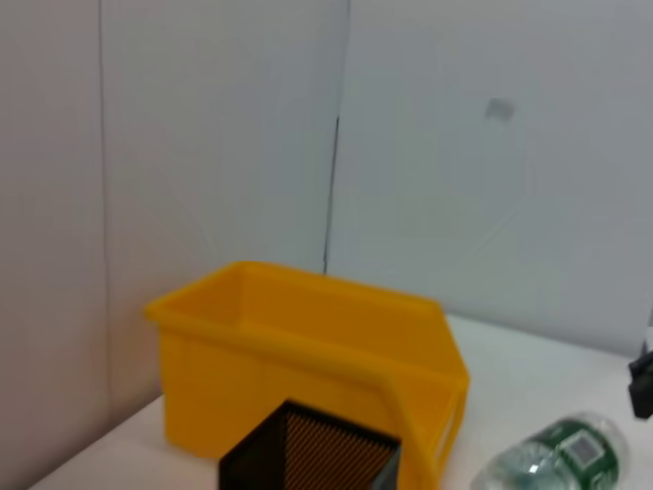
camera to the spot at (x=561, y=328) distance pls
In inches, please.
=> 29.8 inches
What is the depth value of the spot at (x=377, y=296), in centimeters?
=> 51.4 centimeters
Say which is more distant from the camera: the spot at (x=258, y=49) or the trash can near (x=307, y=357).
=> the spot at (x=258, y=49)
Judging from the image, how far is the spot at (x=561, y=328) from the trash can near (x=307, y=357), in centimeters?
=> 46.6 centimeters
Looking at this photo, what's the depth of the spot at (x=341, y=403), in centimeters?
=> 40.5 centimeters
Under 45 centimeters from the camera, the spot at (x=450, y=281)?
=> no
